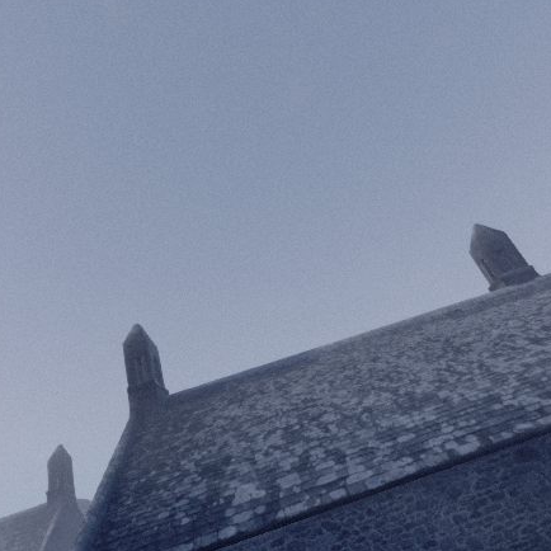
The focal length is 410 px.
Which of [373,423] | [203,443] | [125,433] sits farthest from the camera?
[125,433]

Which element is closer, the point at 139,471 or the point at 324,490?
the point at 324,490

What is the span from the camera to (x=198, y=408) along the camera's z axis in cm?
1684

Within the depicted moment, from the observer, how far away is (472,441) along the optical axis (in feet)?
36.5

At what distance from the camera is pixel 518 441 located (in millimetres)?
10831

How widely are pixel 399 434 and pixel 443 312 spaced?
9188mm

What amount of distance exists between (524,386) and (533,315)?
5.67 meters

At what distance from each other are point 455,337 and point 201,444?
11.1m

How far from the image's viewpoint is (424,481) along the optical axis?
34.9ft

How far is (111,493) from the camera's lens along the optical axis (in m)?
13.0

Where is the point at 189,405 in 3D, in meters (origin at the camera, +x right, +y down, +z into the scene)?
(-3.72, 5.68, 17.26)

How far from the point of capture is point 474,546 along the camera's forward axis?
9861 mm

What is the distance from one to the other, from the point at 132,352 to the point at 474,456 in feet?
48.6

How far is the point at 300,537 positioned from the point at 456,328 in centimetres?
1151

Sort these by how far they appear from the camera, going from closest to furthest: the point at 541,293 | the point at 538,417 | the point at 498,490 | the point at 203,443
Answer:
the point at 498,490 < the point at 538,417 < the point at 203,443 < the point at 541,293

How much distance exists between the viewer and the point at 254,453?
515 inches

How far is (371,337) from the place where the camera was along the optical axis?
1927 centimetres

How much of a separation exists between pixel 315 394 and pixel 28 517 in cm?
2886

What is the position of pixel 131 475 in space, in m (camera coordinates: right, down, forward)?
(-4.99, 6.96, 13.70)

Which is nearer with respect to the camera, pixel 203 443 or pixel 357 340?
pixel 203 443

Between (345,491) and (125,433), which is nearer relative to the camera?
(345,491)

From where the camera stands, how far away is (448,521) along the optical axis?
10161 millimetres

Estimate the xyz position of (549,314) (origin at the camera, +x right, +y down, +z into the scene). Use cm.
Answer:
(1131, 168, 1693)
